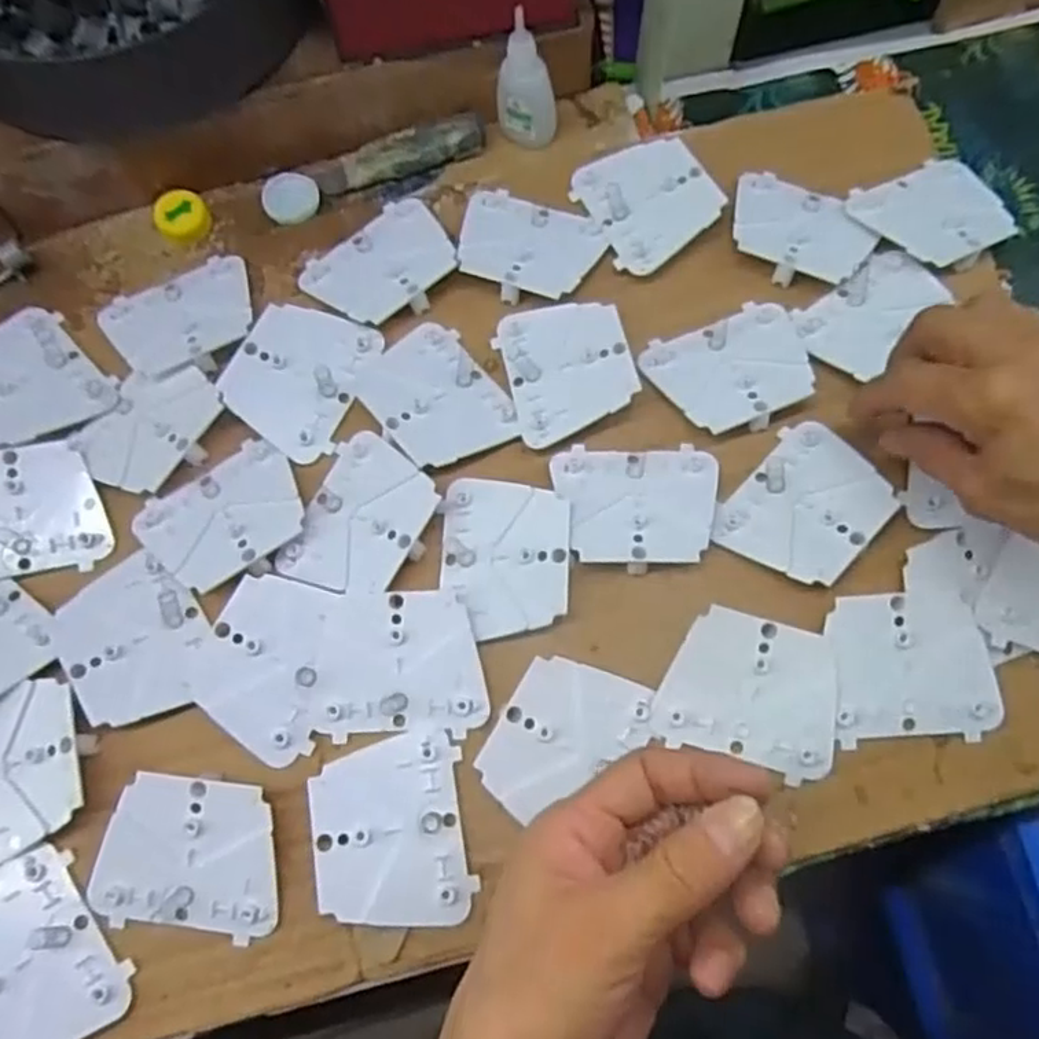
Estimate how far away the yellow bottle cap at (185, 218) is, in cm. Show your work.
Opposite edges: (151, 215), (211, 215)
True size ≈ 3.5 cm
Apparent size = 211 − 151 = 60 px
Focal length ≈ 830 px
Depth = focal length × true size / apparent size = 830 × 3.5 / 60 = 48.4 cm
